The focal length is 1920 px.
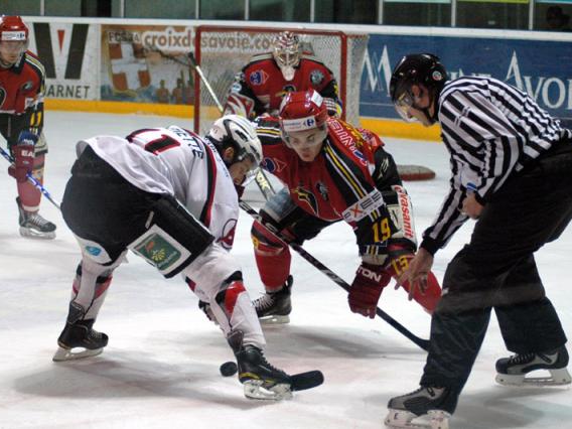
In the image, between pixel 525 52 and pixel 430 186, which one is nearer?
pixel 430 186

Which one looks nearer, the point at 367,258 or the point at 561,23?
the point at 367,258

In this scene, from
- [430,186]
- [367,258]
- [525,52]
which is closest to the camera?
[367,258]

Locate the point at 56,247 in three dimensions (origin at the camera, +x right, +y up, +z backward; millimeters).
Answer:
(-1113, -159, -9344)

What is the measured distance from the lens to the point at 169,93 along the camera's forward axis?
59.5 ft

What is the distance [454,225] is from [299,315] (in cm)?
204

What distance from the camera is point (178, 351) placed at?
6205mm

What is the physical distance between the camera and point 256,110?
11.5 m

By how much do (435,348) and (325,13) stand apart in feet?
44.2

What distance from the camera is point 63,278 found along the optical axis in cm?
814

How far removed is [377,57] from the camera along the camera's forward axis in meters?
16.4

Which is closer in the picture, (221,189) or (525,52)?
(221,189)

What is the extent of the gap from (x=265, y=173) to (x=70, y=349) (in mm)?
5880

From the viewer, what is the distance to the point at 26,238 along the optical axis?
9633mm

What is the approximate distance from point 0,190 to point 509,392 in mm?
6788

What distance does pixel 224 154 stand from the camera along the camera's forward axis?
5.60 m

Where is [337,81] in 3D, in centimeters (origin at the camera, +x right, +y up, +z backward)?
(38, 97, -1394)

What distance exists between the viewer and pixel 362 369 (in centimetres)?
596

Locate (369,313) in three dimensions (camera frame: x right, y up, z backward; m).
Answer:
(0.27, -0.33, -6.35)

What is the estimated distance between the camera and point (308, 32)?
14017mm

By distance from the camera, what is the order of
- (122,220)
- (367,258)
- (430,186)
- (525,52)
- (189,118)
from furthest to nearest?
(189,118), (525,52), (430,186), (367,258), (122,220)

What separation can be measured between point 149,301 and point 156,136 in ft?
6.72

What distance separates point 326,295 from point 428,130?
8918 mm
